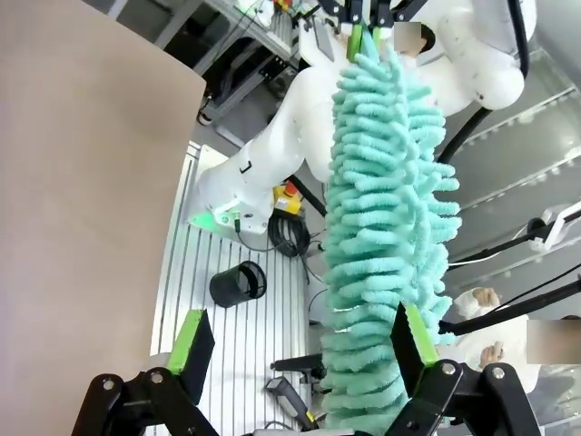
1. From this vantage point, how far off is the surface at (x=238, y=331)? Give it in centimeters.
Roughly 62.6 centimeters from the viewpoint.
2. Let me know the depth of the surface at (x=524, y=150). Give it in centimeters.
I'd estimate 216.5 centimeters.
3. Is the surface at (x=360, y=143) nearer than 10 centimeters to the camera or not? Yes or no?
no
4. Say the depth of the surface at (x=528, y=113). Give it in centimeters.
About 217.4 centimeters.
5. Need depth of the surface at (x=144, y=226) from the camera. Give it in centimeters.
It's 49.1 centimeters away.
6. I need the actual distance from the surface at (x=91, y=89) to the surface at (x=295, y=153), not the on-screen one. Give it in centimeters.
roughly 41.0 centimeters
